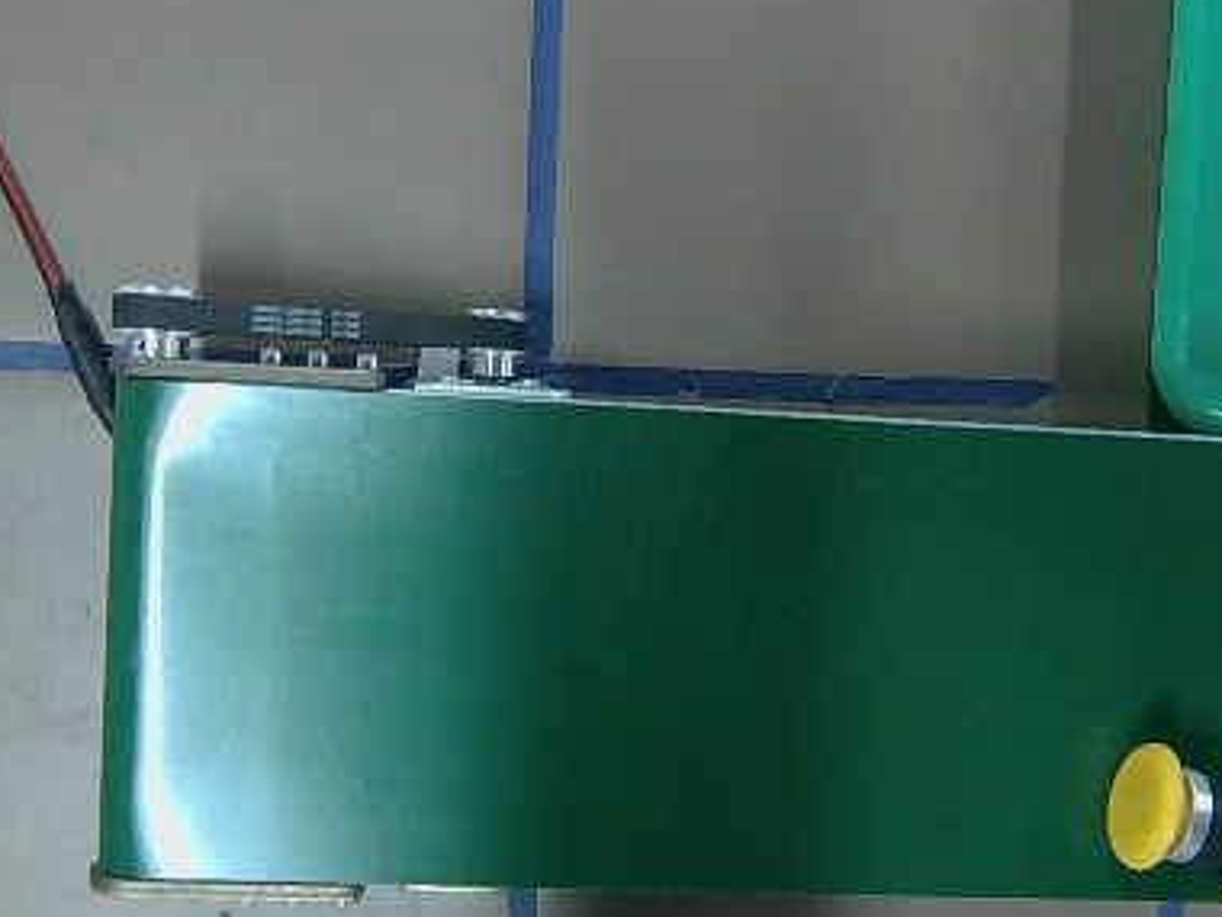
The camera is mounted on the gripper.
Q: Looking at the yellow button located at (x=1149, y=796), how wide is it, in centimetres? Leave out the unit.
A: 2.6
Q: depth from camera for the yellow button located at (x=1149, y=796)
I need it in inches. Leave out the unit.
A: 18.0
